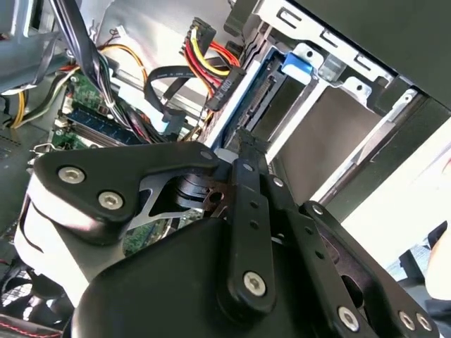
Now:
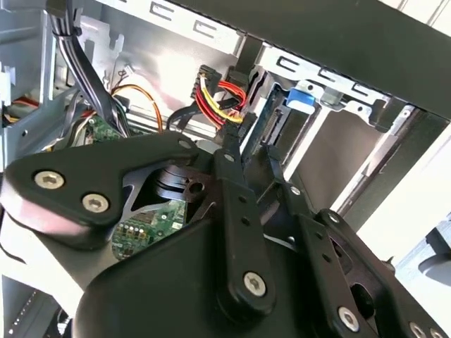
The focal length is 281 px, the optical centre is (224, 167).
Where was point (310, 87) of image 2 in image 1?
[309, 54]
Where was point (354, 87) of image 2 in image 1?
[357, 58]
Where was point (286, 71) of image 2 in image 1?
[286, 26]
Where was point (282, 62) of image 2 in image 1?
[283, 14]
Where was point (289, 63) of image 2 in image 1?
[291, 17]
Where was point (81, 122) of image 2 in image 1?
[62, 77]
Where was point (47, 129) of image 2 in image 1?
[17, 70]
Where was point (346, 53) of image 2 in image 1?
[354, 13]
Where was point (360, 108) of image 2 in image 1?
[359, 87]
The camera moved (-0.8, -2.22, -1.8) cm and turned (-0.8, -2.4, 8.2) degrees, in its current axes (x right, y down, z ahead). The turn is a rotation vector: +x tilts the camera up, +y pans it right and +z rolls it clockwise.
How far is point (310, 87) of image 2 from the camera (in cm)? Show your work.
In image 1: (309, 54)
Lens distortion: small
Corrected for the turn = (309, 54) rotated by (0.8, 2.4, -8.2) degrees = (305, 36)
Parallax in y = 36 - 87 = -51 px
Pixels from centre = 36 - 167 = -131 px
Depth = (focal length × move down - pixels from centre × move ahead) / parallax = (281 × (-2.22) - (-131) × (-1.8)) / (-51) = (-623.82 - 235.8) / (-51) = -859.62 / (-51) = 16.9 cm
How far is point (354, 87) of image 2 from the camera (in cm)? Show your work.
In image 1: (357, 58)
Lens distortion: small
Corrected for the turn = (357, 58) rotated by (0.8, 2.4, -8.2) degrees = (355, 32)
Parallax in y = 32 - 87 = -55 px
Pixels from centre = 32 - 167 = -135 px
Depth = (focal length × move down - pixels from centre × move ahead) / parallax = (281 × (-2.22) - (-135) × (-1.8)) / (-55) = (-623.82 - 243) / (-55) = -866.82 / (-55) = 15.8 cm
